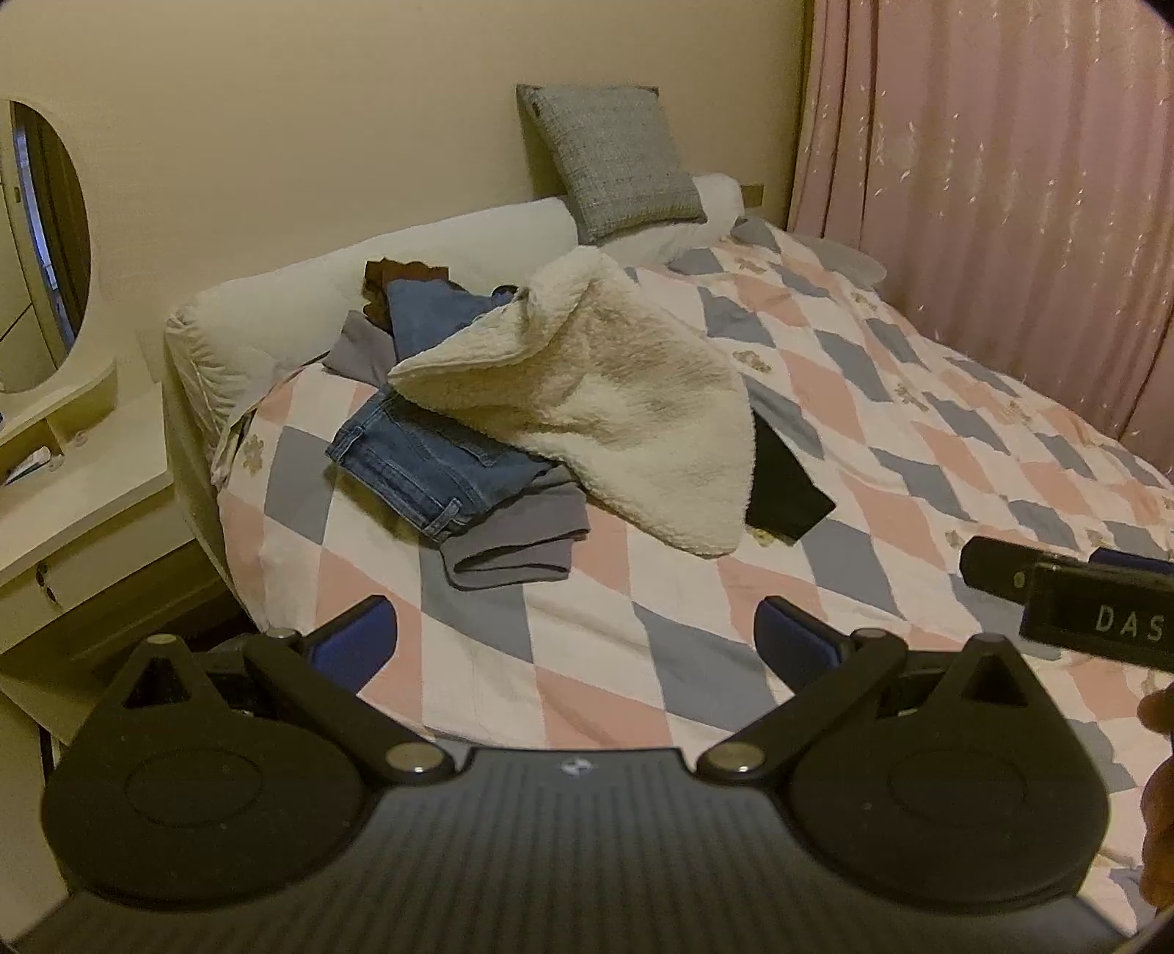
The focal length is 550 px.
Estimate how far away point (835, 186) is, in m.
1.649
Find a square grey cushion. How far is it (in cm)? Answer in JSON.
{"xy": [617, 162], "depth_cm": 107.7}
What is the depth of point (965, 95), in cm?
109.1
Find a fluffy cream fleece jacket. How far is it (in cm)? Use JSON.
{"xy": [610, 412], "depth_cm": 66.2}
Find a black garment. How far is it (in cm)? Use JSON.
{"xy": [786, 492], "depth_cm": 70.4}
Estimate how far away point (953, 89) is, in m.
1.110
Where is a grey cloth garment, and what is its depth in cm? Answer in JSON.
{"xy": [514, 536], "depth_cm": 58.6}
